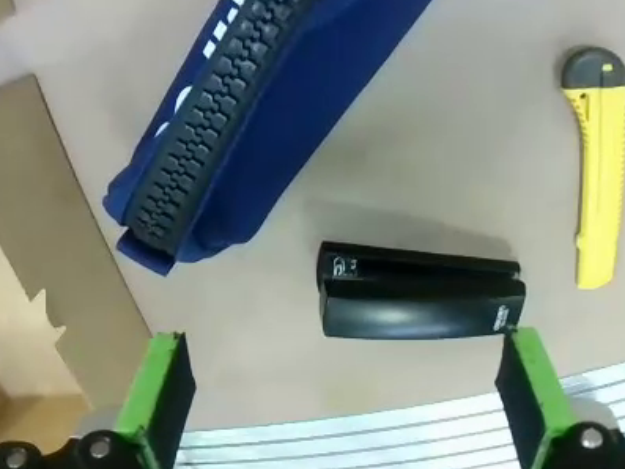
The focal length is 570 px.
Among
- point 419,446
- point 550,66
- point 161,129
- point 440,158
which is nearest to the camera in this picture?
point 161,129

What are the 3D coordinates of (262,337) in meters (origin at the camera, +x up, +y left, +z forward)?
(-0.068, 0.033, 0.367)

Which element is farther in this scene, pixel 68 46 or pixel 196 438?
pixel 196 438

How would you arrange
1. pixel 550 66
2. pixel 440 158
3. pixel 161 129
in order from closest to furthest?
pixel 161 129, pixel 550 66, pixel 440 158

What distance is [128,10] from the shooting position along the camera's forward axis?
27.9 cm

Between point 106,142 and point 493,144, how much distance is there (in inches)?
8.69

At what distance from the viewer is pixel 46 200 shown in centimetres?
29.7

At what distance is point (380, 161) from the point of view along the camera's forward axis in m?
0.302

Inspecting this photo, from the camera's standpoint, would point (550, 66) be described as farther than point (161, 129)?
Yes

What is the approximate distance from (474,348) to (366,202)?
0.411 ft

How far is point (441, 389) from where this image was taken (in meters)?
0.371

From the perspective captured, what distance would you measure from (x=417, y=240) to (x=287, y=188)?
0.080 m

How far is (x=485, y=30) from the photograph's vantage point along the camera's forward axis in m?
0.262

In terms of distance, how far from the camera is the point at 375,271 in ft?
1.045

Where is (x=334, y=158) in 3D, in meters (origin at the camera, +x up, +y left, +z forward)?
(0.041, -0.012, 0.304)

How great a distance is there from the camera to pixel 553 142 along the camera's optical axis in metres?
0.284

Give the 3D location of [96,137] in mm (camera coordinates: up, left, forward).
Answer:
(56, 128, 315)

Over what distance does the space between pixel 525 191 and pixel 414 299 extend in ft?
0.286

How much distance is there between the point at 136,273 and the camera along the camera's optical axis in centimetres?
35.5

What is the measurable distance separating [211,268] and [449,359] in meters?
0.164

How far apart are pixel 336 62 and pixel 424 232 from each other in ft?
0.403

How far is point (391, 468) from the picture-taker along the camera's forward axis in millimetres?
614
